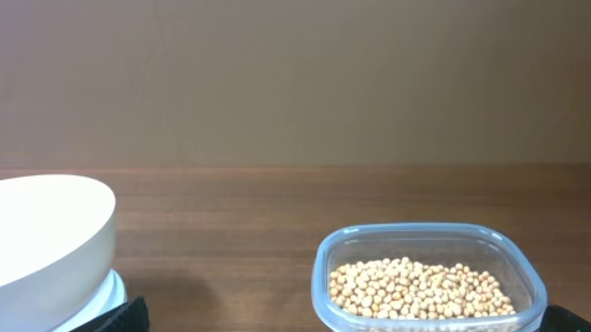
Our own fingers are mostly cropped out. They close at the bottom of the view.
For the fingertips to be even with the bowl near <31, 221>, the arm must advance 233 mm.
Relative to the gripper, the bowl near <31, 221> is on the left.
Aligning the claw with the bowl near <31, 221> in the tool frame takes 280 mm to the left and 114 mm down.
